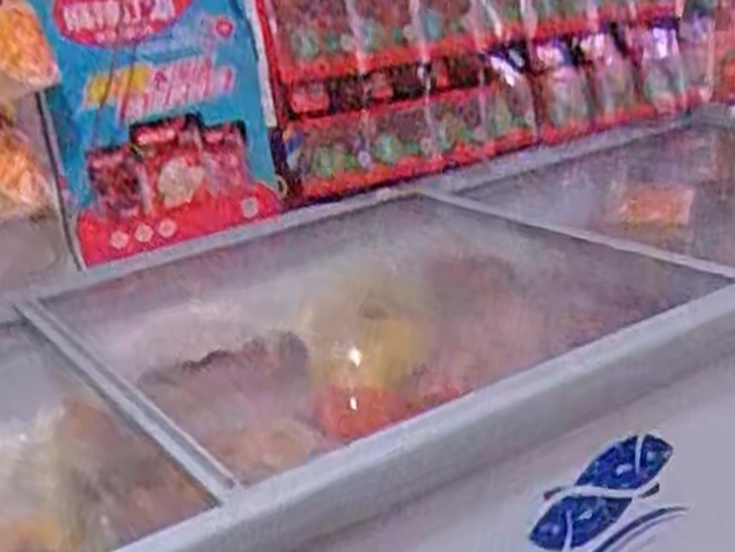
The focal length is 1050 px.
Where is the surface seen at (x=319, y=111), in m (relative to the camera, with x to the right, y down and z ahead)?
(-0.087, -0.314, 2.039)

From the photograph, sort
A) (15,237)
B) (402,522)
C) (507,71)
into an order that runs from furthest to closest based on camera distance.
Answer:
(507,71), (15,237), (402,522)

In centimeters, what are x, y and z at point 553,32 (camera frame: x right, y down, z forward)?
(43.6, -56.8, 244.0)

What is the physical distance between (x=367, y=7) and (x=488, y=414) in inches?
41.88

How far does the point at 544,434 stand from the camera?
47.23 inches

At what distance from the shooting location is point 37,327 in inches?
67.77

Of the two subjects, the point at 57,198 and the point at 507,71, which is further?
the point at 507,71

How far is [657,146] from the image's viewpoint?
2343 millimetres

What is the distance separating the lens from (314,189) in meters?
2.136

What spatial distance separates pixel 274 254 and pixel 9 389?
534 mm

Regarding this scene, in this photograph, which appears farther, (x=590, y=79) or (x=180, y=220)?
(x=590, y=79)

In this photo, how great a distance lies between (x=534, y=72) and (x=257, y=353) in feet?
3.252

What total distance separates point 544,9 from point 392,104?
0.621m

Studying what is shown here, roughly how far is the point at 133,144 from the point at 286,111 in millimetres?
300

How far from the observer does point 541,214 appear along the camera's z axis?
206.3cm

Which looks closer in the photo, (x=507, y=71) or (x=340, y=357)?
(x=340, y=357)

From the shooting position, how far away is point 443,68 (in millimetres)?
2411

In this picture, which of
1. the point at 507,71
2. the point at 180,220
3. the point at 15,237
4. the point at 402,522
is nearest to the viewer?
the point at 402,522

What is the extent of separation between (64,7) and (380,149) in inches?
24.98

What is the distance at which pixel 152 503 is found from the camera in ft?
5.110

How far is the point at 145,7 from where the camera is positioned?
1.866 metres

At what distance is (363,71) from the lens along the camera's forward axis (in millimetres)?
2078

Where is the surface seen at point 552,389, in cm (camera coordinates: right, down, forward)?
(21.2, 12.9, 118.4)
